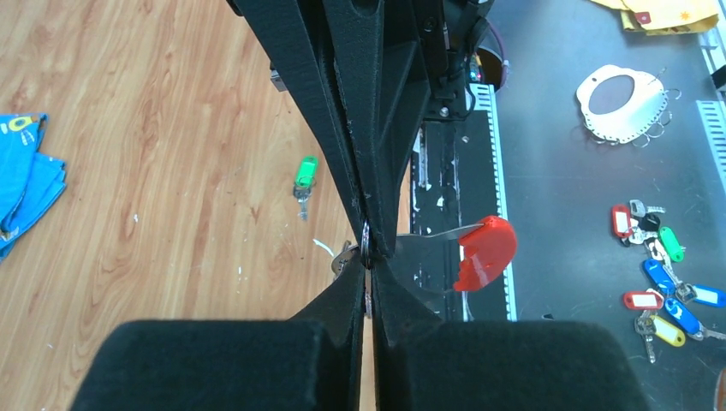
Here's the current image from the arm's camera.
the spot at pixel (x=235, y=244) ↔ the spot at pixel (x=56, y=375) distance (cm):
23.3
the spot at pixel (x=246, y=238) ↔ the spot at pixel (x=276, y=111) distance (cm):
19.1
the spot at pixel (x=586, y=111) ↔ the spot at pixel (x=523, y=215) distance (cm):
21.2
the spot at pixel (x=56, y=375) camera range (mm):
403
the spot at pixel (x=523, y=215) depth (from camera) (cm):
50.4
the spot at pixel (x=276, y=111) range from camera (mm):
535
